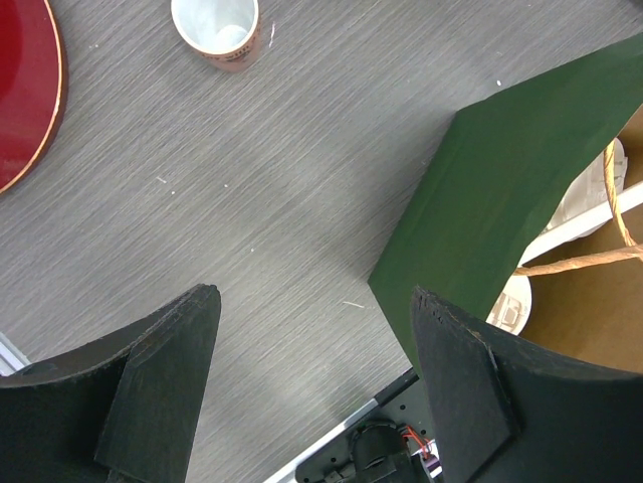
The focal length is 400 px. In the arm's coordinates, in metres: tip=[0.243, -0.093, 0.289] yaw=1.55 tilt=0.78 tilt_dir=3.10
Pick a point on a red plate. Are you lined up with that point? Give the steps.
Red plate: at (32, 52)
Spot straight below the gripper: (311, 236)
Error right in the picture ~ -0.275 m
Error up in the picture ~ 0.182 m
Picture right, in the arm's axes = (cos(yaw), sin(yaw)) = (cos(1.55), sin(1.55)) = (0.021, 1.000)
Picture up, in the arm's axes = (-sin(yaw), cos(yaw)) = (-1.000, 0.021)
Move = error right * picture right + error up * picture up = -0.275 * (0.021, 1.000) + 0.182 * (-1.000, 0.021) = (-0.188, -0.271) m
Target = tip + move = (0.243, -0.093) + (-0.188, -0.271) = (0.055, -0.364) m
Length of the move = sqrt((-0.188)**2 + (-0.271)**2) = 0.330 m
Lined up (within 0.02 m)? 0.330 >= 0.02, so no
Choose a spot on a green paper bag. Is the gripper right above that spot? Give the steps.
Green paper bag: at (512, 151)
Spot straight below the gripper: (311, 236)
Error right in the picture ~ 0.119 m
Error up in the picture ~ 0.064 m
Picture right, in the arm's axes = (cos(yaw), sin(yaw)) = (cos(1.55), sin(1.55)) = (0.021, 1.000)
Picture up, in the arm's axes = (-sin(yaw), cos(yaw)) = (-1.000, 0.021)
Move = error right * picture right + error up * picture up = 0.119 * (0.021, 1.000) + 0.064 * (-1.000, 0.021) = (-0.062, 0.120) m
Target = tip + move = (0.243, -0.093) + (-0.062, 0.120) = (0.181, 0.027) m
Length of the move = sqrt((-0.062)**2 + 0.120**2) = 0.135 m
Lined up (within 0.02 m)? 0.135 >= 0.02, so no
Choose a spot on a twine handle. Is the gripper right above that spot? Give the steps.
Twine handle: at (599, 261)
Spot straight below the gripper: (311, 236)
Error right in the picture ~ 0.104 m
Error up in the picture ~ 0.012 m, after correcting for the viewing angle (in raw pixels, the point is below the landing spot)
Picture right, in the arm's axes = (cos(yaw), sin(yaw)) = (cos(1.55), sin(1.55)) = (0.021, 1.000)
Picture up, in the arm's axes = (-sin(yaw), cos(yaw)) = (-1.000, 0.021)
Move = error right * picture right + error up * picture up = 0.104 * (0.021, 1.000) + 0.012 * (-1.000, 0.021) = (-0.010, 0.104) m
Target = tip + move = (0.243, -0.093) + (-0.010, 0.104) = (0.233, 0.011) m
Length of the move = sqrt((-0.010)**2 + 0.104**2) = 0.104 m
Lined up (within 0.02 m)? 0.104 >= 0.02, so no
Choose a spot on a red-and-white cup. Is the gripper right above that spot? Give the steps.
Red-and-white cup: at (222, 29)
Spot straight below the gripper: (311, 236)
Error right in the picture ~ -0.087 m
Error up in the picture ~ 0.205 m
Picture right, in the arm's axes = (cos(yaw), sin(yaw)) = (cos(1.55), sin(1.55)) = (0.021, 1.000)
Picture up, in the arm's axes = (-sin(yaw), cos(yaw)) = (-1.000, 0.021)
Move = error right * picture right + error up * picture up = -0.087 * (0.021, 1.000) + 0.205 * (-1.000, 0.021) = (-0.207, -0.083) m
Target = tip + move = (0.243, -0.093) + (-0.207, -0.083) = (0.036, -0.176) m
Length of the move = sqrt((-0.207)**2 + (-0.083)**2) = 0.223 m
Lined up (within 0.02 m)? 0.223 >= 0.02, so no
